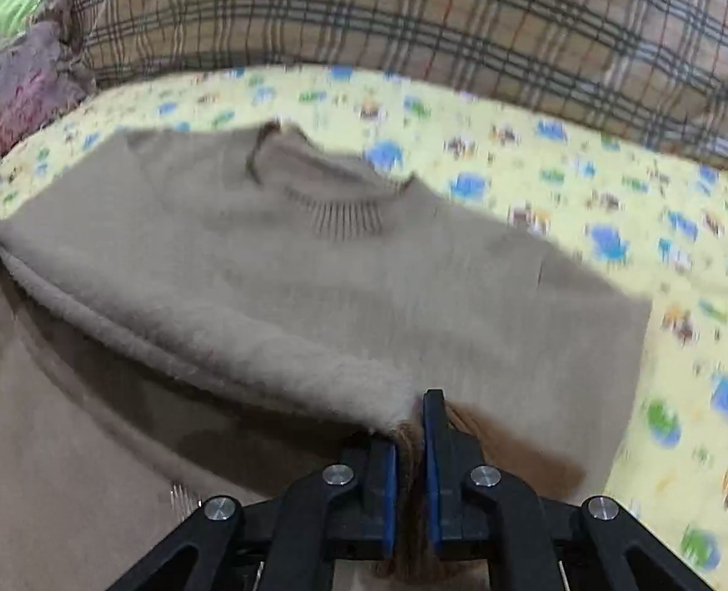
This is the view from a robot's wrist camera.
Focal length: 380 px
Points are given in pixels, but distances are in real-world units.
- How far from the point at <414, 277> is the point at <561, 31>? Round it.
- around 0.32 m
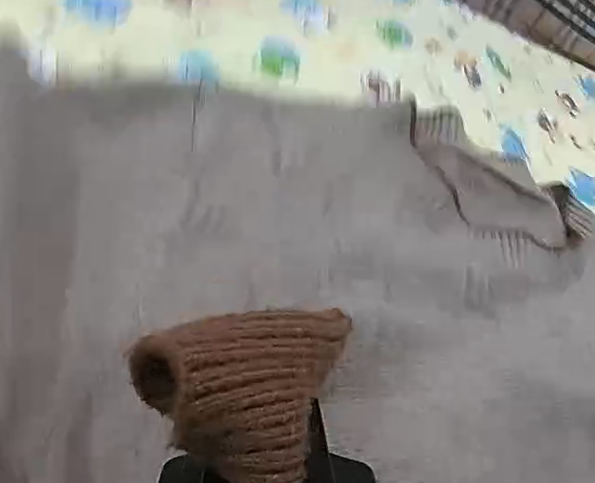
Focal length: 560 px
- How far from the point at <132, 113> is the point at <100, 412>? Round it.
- around 0.13 m
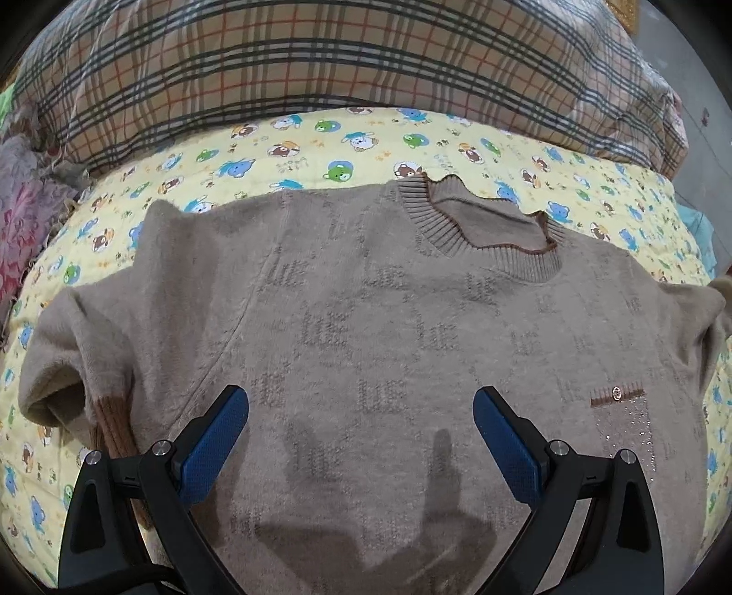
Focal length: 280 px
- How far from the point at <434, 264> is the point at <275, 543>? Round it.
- around 0.19 m
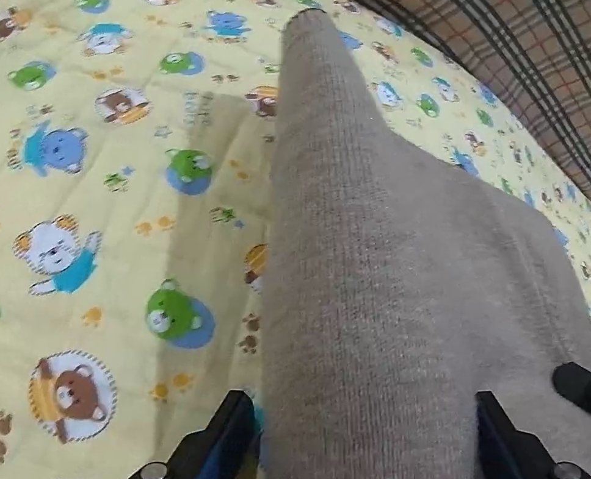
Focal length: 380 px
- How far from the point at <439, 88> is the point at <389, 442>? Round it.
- around 0.37 m
